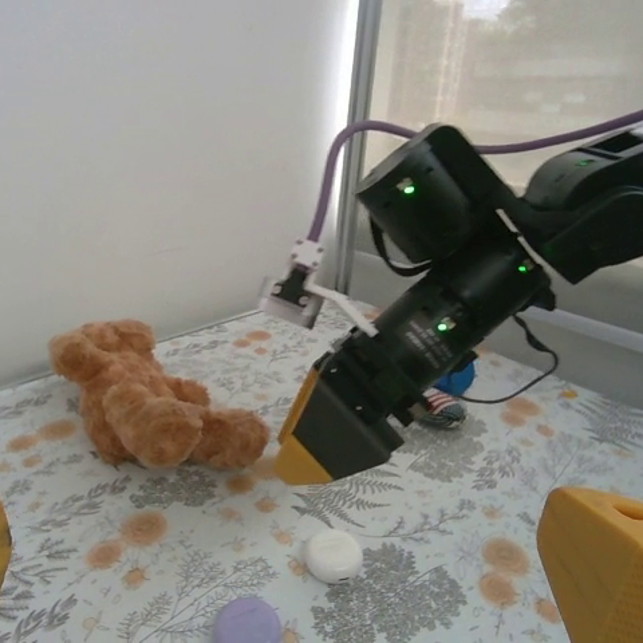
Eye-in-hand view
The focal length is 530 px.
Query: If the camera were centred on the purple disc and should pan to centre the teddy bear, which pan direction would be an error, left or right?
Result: right
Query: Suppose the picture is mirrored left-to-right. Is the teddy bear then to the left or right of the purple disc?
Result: right
